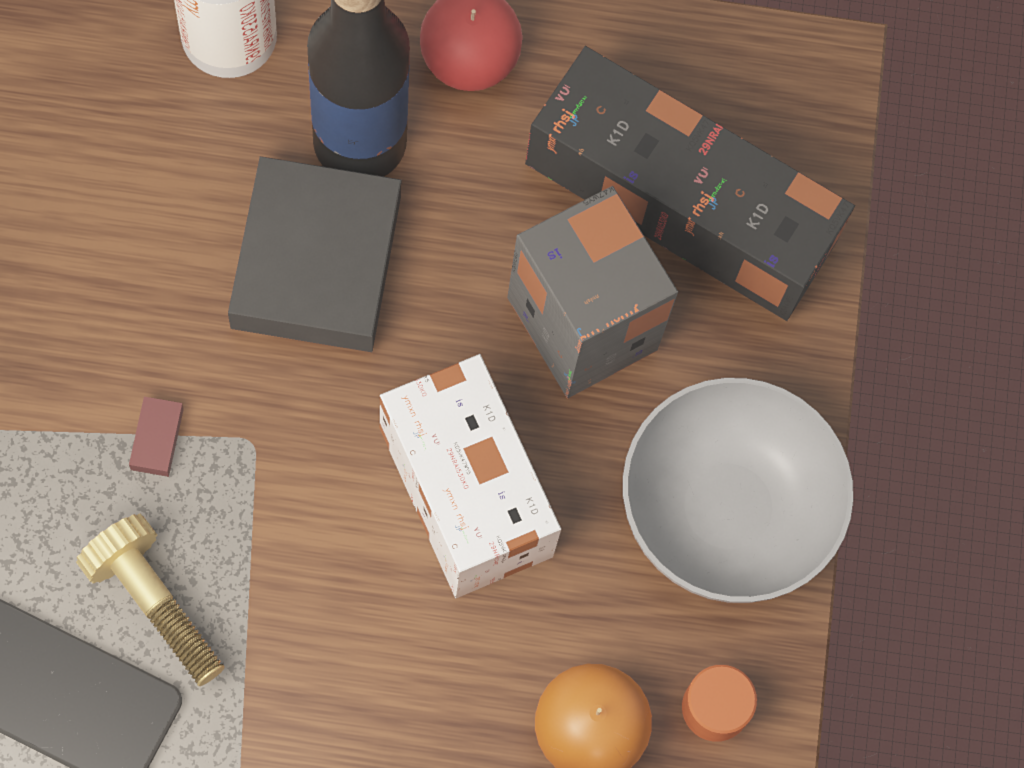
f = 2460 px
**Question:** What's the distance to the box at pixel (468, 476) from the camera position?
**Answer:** 1.43 m

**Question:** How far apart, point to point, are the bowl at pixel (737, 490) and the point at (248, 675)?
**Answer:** 0.32 m

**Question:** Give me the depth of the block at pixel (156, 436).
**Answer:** 1.49 m

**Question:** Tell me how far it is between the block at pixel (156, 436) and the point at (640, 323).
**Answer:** 0.30 m

